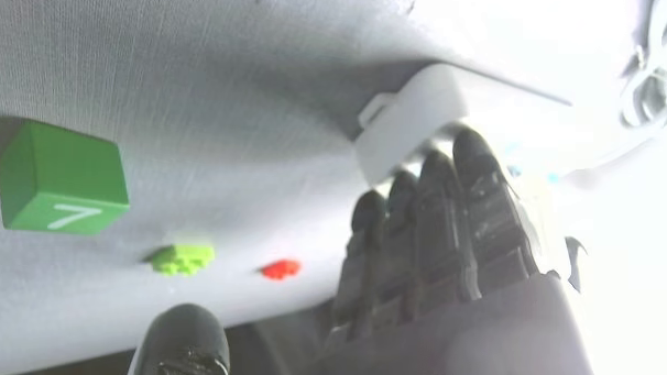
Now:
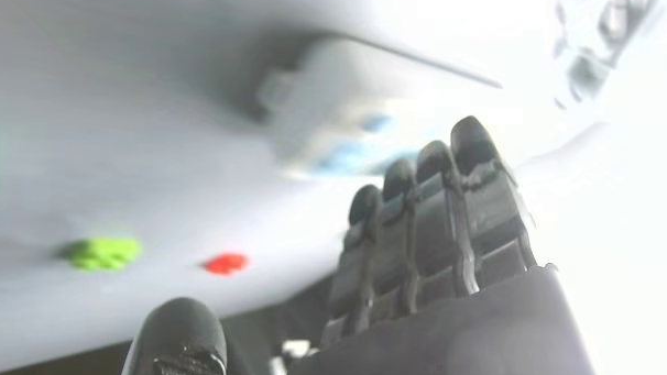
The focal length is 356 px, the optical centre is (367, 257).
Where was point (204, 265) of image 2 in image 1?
[261, 270]
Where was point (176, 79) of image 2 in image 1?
[291, 103]
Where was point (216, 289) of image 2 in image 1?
[265, 293]
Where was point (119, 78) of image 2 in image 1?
[245, 103]
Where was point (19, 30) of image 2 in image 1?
[177, 61]
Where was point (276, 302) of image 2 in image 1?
[312, 307]
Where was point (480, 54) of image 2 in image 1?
[558, 75]
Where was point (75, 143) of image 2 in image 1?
[191, 159]
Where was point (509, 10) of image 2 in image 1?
[594, 35]
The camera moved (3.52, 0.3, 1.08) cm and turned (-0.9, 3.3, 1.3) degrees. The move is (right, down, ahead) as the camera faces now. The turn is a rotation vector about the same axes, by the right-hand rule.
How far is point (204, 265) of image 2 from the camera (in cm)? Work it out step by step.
Match in image 1: (261, 270)
Lens distortion: small
With the camera's turn undone = (261, 270) rotated by (0.9, -3.3, -1.3) degrees = (239, 267)
Parallax in x = 239 - 204 = 35 px
Pixels from centre = 239 - 367 = -128 px
Depth = (focal length × move right - pixels from centre × move ahead) / parallax = (356 × 3.52 - (-128) × 1.08) / 35 = (1253.12 - (-138.24)) / 35 = 1391.36 / 35 = 39.8 cm
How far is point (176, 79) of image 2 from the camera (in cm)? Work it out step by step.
Match in image 1: (291, 103)
Lens distortion: small
With the camera's turn undone = (291, 103) rotated by (0.9, -3.3, -1.3) degrees = (265, 96)
Parallax in x = 265 - 176 = 89 px
Pixels from centre = 265 - 367 = -102 px
Depth = (focal length × move right - pixels from centre × move ahead) / parallax = (356 × 3.52 - (-102) × 1.08) / 89 = (1253.12 - (-110.16)) / 89 = 1363.28 / 89 = 15.3 cm
